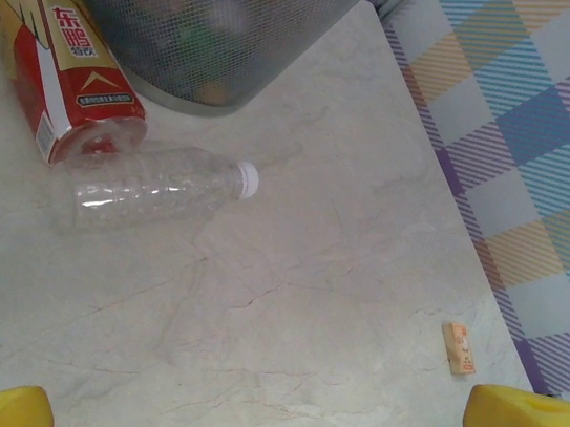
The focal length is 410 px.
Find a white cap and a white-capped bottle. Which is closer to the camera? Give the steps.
White cap: at (250, 173), depth ~ 34.0 cm
White-capped bottle: at (103, 191), depth ~ 26.1 cm
Depths: 26.1 < 34.0
Answer: white-capped bottle
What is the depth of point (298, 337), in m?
0.37
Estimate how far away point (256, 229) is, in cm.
38.5
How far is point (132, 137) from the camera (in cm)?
28.9
